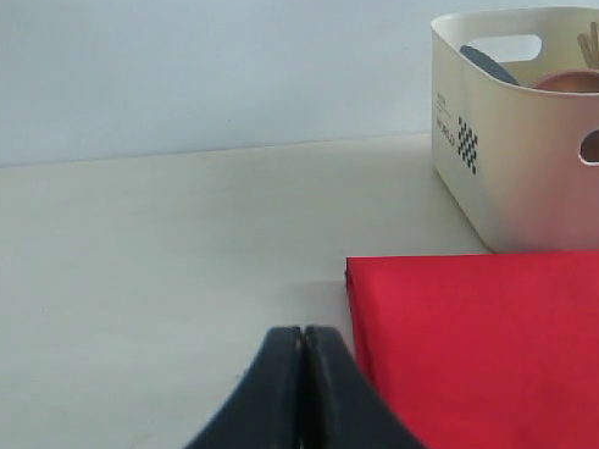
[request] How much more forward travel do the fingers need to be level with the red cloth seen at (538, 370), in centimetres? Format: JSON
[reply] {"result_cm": 19.8}
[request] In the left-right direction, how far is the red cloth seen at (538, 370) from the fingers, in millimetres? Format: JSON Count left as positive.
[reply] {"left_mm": -137}
